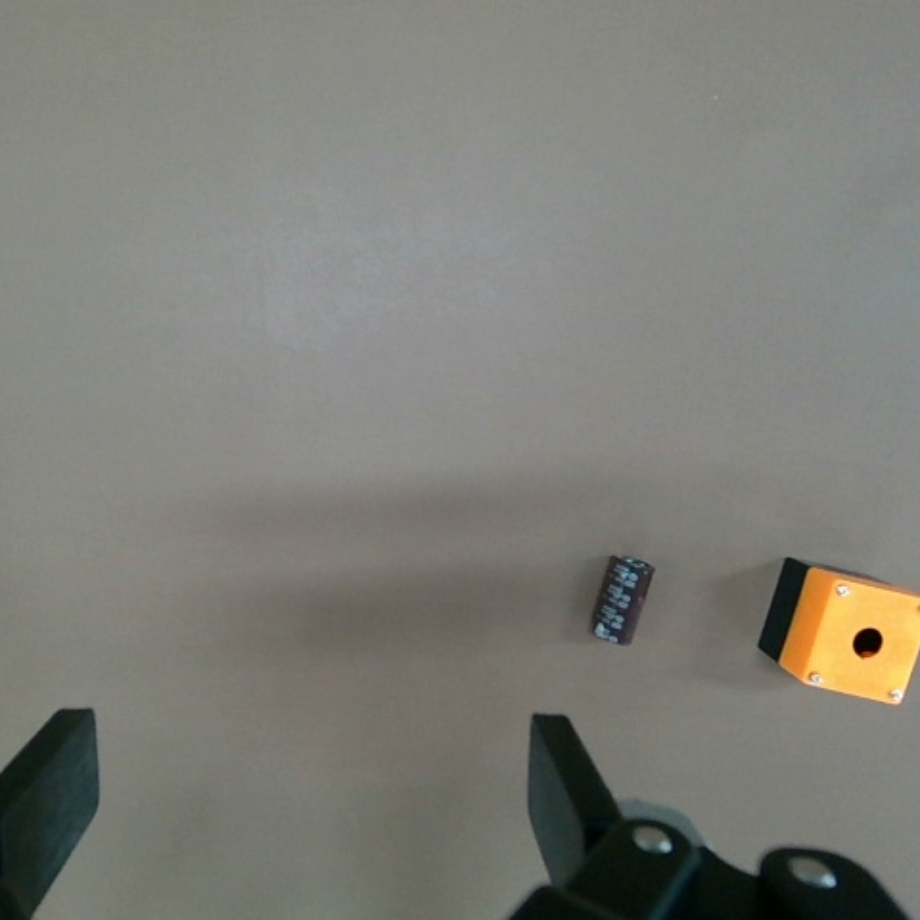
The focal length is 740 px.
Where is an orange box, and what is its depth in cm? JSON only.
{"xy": [848, 633], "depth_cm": 50.7}
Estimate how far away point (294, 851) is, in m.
0.601
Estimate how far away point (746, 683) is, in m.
0.576
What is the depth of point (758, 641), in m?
0.572
